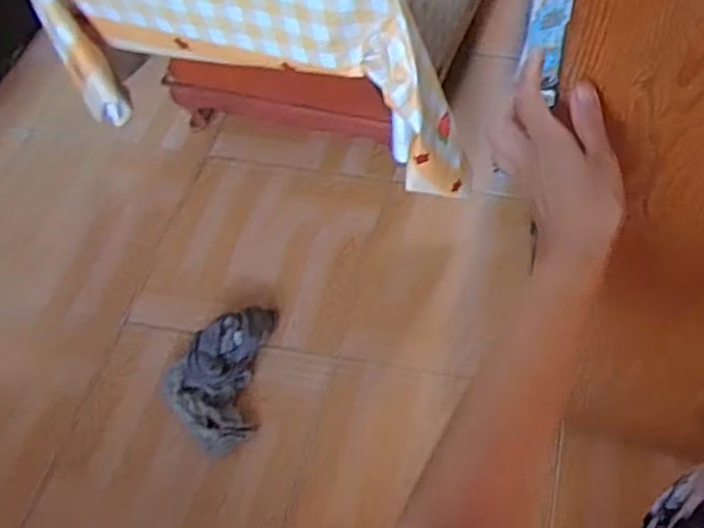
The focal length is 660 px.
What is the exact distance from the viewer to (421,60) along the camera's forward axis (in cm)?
95.2

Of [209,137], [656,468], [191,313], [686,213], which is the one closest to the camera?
[686,213]

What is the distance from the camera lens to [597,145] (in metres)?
0.450

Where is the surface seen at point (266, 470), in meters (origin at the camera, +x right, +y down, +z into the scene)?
(-0.124, 0.325, 1.057)

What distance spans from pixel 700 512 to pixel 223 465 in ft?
2.485

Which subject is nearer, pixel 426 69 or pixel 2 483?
pixel 426 69

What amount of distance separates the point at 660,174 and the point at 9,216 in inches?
47.57

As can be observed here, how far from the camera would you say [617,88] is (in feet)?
1.518

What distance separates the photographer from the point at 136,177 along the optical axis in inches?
55.91

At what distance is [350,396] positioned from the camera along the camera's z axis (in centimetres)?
111.0

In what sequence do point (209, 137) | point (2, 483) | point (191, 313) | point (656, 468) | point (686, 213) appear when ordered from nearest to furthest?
point (686, 213), point (656, 468), point (2, 483), point (191, 313), point (209, 137)

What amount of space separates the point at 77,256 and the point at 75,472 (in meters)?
0.412

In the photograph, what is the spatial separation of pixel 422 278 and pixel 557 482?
17.89 inches

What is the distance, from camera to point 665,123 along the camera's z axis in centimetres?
46.9

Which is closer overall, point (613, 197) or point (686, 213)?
point (613, 197)

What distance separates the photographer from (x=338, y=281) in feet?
4.059

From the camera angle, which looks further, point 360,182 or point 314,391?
point 360,182

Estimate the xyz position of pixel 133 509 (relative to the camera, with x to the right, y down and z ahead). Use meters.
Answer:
(-0.324, 0.381, 1.079)

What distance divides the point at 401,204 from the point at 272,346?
37.1 cm

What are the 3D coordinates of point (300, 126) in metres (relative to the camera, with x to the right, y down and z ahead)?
(-0.090, -0.277, 1.397)

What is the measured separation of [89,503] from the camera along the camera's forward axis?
1.093 m

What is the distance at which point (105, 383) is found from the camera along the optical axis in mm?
1216

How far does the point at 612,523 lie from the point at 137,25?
3.514 feet
